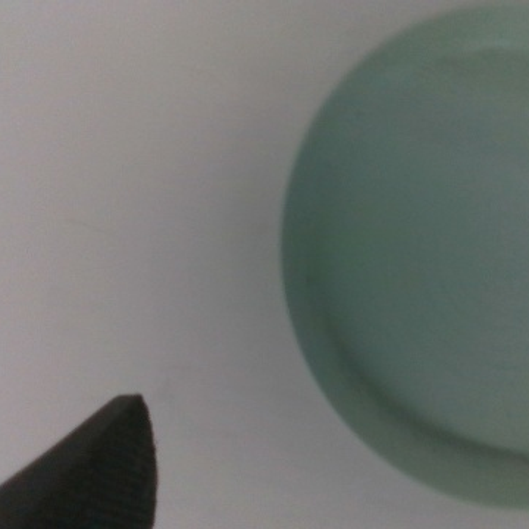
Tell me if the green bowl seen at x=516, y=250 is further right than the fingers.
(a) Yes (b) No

a

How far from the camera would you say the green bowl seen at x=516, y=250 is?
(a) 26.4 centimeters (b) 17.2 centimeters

a

